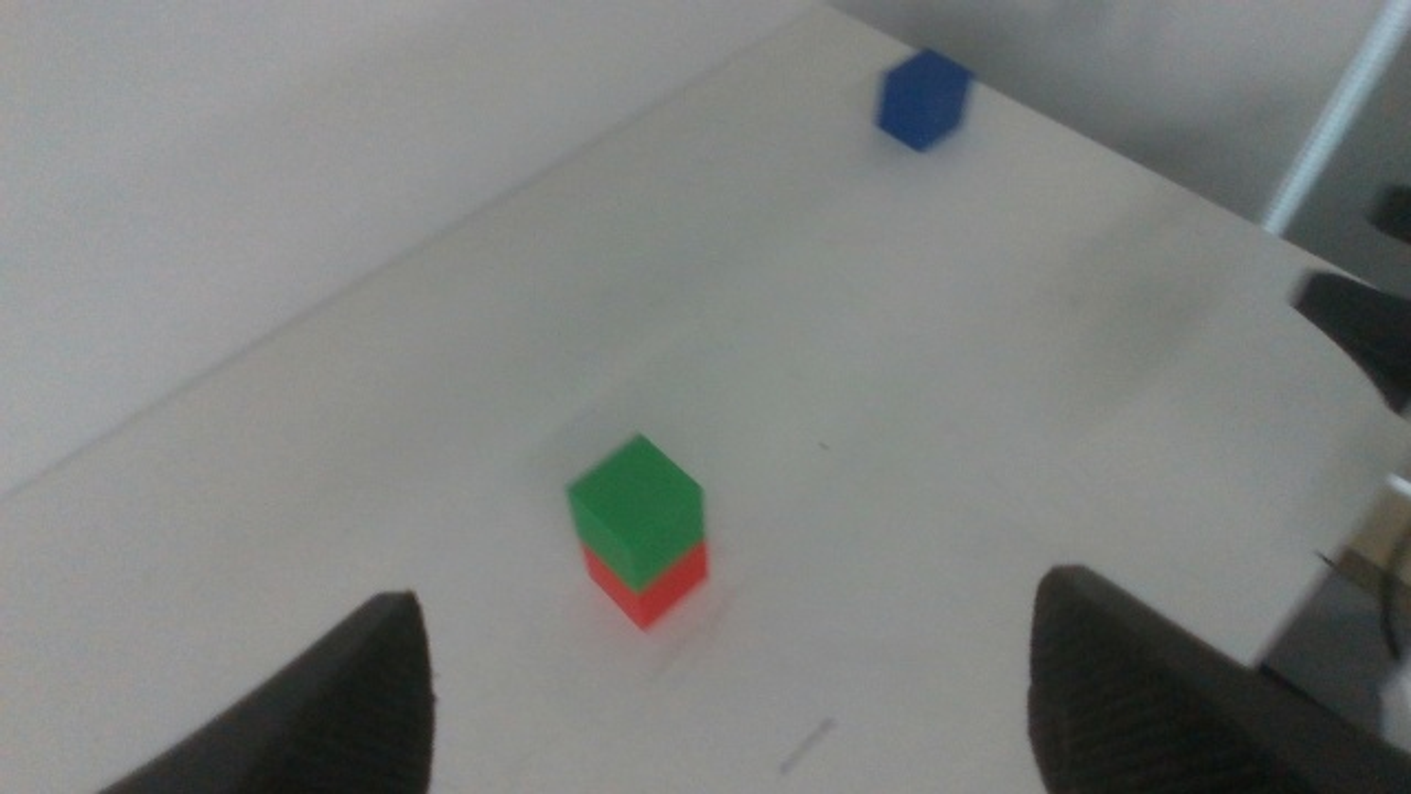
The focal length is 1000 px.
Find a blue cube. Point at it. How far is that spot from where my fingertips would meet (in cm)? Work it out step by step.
Where the fingertips would meet: at (747, 641), depth ≈ 11.9 cm
Blue cube: at (924, 100), depth ≈ 76.2 cm
Forward = object depth - fingertip depth = 76.2 - 11.9 = 64.3 cm
Right of the fingertips ≈ 15.5 cm
Down from the fingertips ≈ -25.9 cm
Total distance = sqrt(forward^2 + right^2 + down^2) = sqrt(64.3^2 + 15.5^2 + (-25.9)^2) = 71.0 cm
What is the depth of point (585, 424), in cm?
66.5
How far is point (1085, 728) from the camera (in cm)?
10.4
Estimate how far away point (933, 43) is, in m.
1.092
